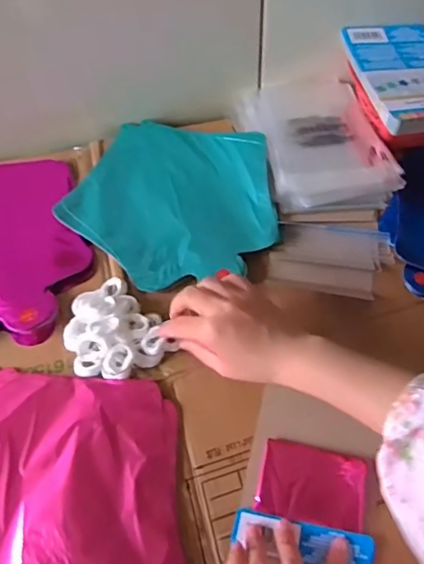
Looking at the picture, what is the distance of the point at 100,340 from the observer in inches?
19.97

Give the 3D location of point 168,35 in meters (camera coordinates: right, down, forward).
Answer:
(-0.056, -0.324, 0.664)

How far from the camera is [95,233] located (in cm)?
58.9

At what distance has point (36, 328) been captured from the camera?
1.749 ft

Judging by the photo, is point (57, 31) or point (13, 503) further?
point (57, 31)

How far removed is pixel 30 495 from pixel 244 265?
27.9 centimetres

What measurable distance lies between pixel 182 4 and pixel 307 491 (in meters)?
0.589

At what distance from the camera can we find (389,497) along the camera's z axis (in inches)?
15.70

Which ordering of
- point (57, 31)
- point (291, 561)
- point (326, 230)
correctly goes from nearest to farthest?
point (291, 561), point (326, 230), point (57, 31)

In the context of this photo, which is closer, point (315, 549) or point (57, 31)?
point (315, 549)

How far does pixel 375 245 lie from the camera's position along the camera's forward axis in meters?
0.568

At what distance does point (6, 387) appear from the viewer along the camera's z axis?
506mm

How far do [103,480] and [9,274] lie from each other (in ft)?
0.770

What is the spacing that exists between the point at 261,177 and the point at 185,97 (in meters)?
0.180

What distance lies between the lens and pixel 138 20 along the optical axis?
2.148ft

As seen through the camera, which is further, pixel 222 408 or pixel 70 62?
pixel 70 62

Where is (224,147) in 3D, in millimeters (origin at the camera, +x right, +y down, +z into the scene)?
(16, -170, 638)

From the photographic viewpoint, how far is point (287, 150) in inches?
24.38

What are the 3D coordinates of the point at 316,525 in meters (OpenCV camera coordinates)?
(0.090, 0.204, 0.443)

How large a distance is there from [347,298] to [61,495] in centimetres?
31.5

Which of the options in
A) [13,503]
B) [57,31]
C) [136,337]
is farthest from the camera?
[57,31]

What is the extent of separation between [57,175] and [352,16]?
0.562 metres

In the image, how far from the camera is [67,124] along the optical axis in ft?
2.229
